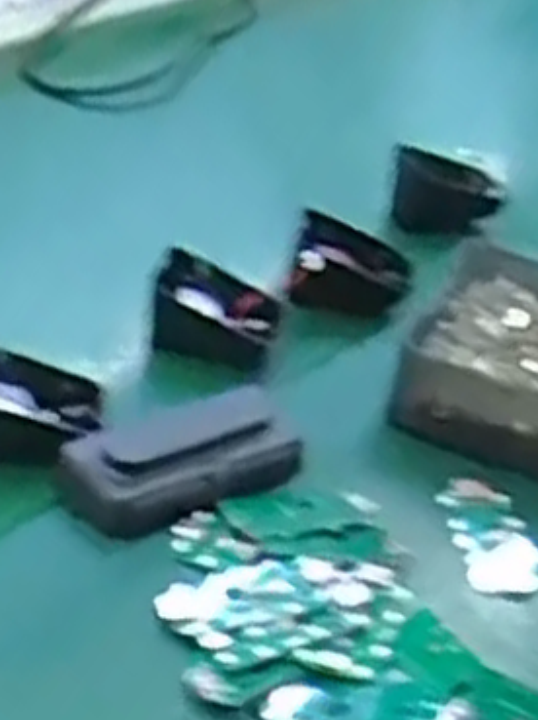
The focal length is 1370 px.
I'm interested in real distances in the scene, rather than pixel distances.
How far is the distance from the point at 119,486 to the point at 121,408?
2.38 inches

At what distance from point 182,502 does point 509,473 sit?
0.517ft

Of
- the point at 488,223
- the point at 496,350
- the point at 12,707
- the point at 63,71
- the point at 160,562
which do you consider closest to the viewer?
the point at 12,707

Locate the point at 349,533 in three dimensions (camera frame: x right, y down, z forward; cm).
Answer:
(3.4, 7.3, 57.4)

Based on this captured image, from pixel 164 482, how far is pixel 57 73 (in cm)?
49.0

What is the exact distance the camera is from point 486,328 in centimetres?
69.2

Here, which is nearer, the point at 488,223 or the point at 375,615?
the point at 375,615

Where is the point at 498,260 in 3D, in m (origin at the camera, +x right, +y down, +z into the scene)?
(0.115, -0.050, 0.712)

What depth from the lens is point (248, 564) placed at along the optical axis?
546 mm

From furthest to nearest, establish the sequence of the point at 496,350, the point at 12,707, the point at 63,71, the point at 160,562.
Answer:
the point at 63,71, the point at 496,350, the point at 160,562, the point at 12,707

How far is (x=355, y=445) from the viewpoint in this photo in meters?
0.633

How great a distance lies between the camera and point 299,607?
519 mm

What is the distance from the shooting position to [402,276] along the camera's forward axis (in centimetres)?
75.1

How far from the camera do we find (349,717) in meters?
0.483

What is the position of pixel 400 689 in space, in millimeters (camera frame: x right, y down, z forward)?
(47, 119, 493)

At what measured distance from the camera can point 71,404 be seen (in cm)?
60.9

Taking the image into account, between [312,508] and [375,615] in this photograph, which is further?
[312,508]

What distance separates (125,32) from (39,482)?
61.0 cm

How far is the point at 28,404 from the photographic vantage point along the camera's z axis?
59.8cm

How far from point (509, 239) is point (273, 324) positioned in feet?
0.686

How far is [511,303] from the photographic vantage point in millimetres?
708

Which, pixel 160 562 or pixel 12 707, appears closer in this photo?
pixel 12 707

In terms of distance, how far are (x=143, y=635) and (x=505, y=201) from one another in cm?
43.1
